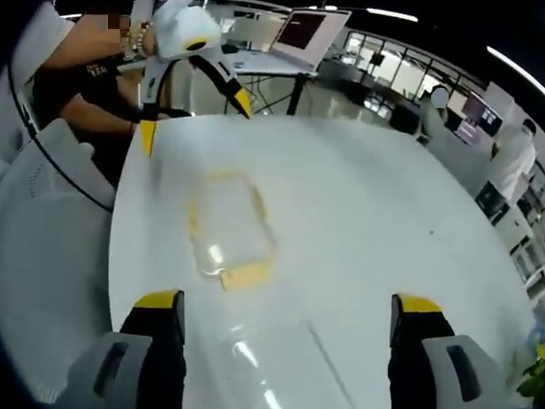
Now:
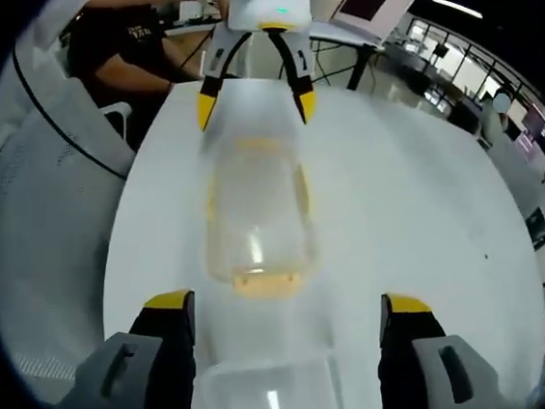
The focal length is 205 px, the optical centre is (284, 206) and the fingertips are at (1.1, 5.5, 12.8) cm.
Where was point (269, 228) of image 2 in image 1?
[238, 233]
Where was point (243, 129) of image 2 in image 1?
[204, 161]
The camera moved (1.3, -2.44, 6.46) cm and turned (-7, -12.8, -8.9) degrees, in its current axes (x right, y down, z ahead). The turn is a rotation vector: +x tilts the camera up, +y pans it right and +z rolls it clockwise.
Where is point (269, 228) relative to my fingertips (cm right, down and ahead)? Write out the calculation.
In image 1: (238, 233)
Lens distortion: small
Corrected for the turn = (238, 233) rotated by (7, 12.8, 8.9) degrees = (283, 204)
Shift in y = 204 − 228 = -24 px
Pixels from centre = 204 − 206 = -2 px
Depth = (focal length × move down − pixels from centre × move ahead) ÷ shift = (205 × (-2.44) − (-2) × 6.46) ÷ (-24) = (-500.2 − (-12.92)) ÷ (-24) = -487.28 ÷ (-24) = 20.3 cm
Right of the camera = (x − centre x) × depth ÷ focal length = (269 − 284) × 20.3 ÷ 205 = -1.5 cm
Down from the camera = (y − centre y) × depth ÷ focal length = (228 − 206) × 20.3 ÷ 205 = 2.2 cm
From the fingertips = (right, down, depth) − fingertips = (-1.5, 2.2, 20.3) − (1.1, 5.5, 12.8) = (-2.6, -3.3, 7.5) cm
If I closed now, would that point be between the fingertips? no
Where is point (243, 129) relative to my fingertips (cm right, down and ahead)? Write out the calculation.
In image 1: (204, 161)
Lens distortion: too large to triangulate
Estimated depth ≈ 29.2 cm
Right of the camera ≈ -6.2 cm
Down from the camera ≈ -11.6 cm
From the fingertips = (right, down, depth) − fingertips = (-6.2, -11.6, 29.2) − (1.1, 5.5, 12.8) = (-7.3, -17.1, 16.4) cm
If I closed now, would that point be between the fingertips? no
